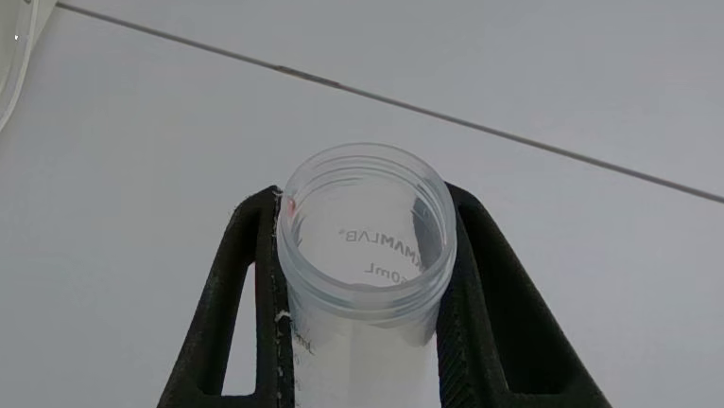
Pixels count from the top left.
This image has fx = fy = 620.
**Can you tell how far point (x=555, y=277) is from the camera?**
41.5 centimeters.

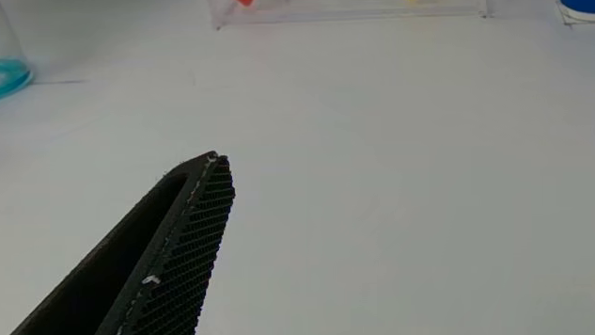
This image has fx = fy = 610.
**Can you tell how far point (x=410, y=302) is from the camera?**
27.2 centimeters.

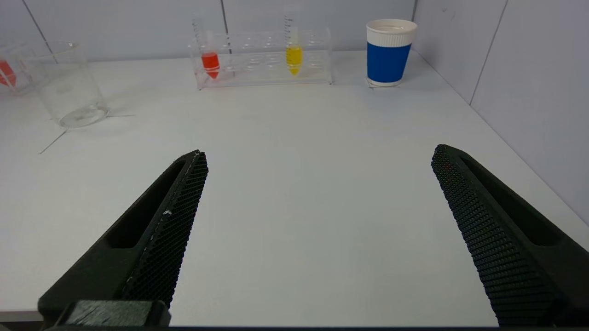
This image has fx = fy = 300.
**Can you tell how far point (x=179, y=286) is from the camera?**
23.3 centimeters.

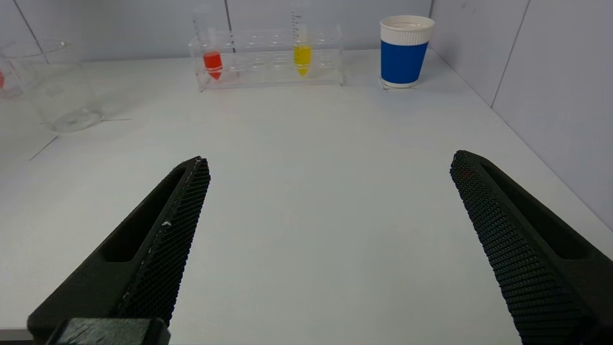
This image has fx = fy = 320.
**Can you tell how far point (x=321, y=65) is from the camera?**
53.6 centimeters.

